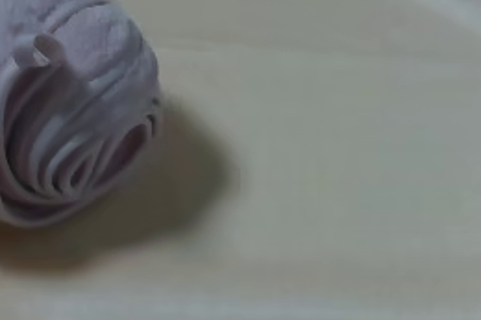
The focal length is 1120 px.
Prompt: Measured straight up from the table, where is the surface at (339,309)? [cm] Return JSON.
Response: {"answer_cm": 0.0}

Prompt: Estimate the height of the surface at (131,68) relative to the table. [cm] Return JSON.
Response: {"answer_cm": 6.2}

